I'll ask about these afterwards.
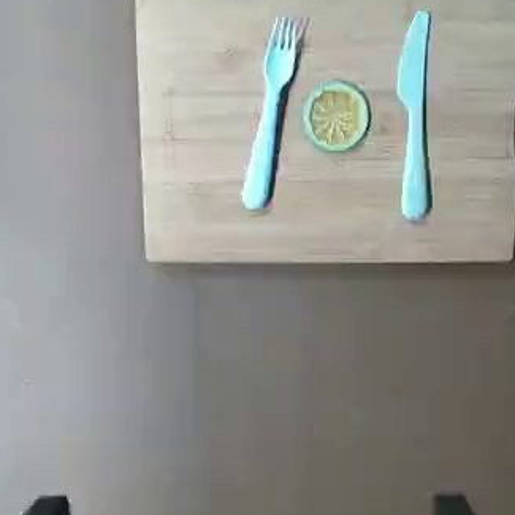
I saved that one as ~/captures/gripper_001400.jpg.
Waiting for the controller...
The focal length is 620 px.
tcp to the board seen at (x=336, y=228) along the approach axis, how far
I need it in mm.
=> 405 mm.
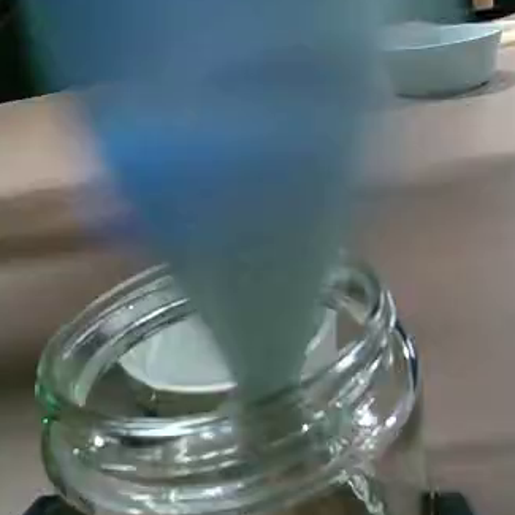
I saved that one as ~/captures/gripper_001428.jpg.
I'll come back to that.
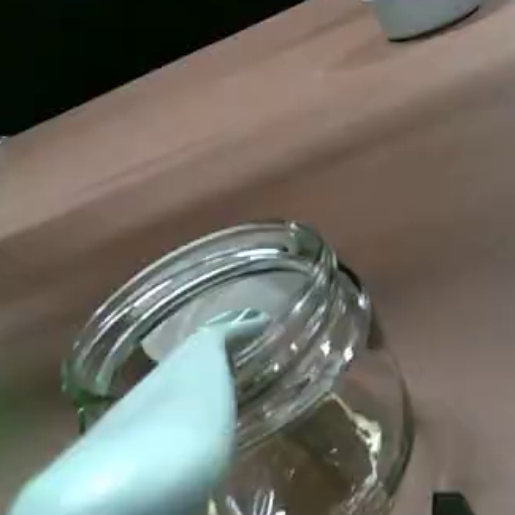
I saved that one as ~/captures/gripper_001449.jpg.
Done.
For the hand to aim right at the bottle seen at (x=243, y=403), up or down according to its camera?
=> Up.
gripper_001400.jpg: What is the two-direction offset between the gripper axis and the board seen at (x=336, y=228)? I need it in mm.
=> Right by 48 mm / up by 60 mm.
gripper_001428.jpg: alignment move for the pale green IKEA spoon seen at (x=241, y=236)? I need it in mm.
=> Left by 1 mm / up by 68 mm.
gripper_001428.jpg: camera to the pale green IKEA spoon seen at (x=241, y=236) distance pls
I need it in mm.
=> 125 mm.
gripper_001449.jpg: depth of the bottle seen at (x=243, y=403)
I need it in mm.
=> 132 mm.
